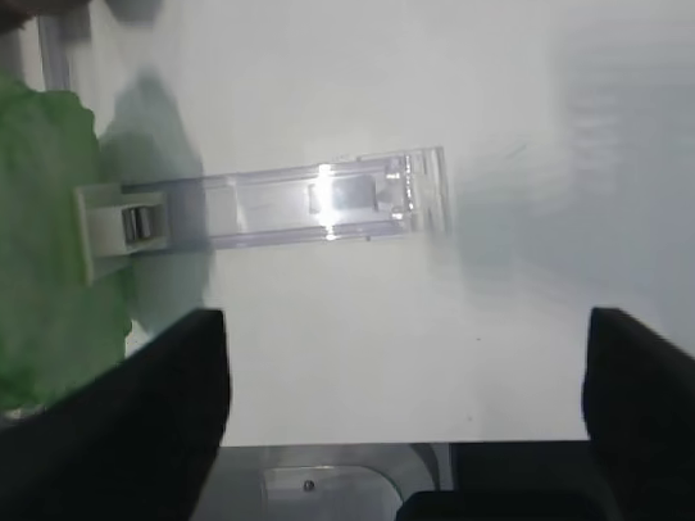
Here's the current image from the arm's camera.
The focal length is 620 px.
(1) Along the approach direction, how far is the lettuce at (40, 240) past the fingertips in cm?
Solution: 9.8
(2) Say whether the lettuce at (40, 240) is left of the gripper.
Solution: Yes
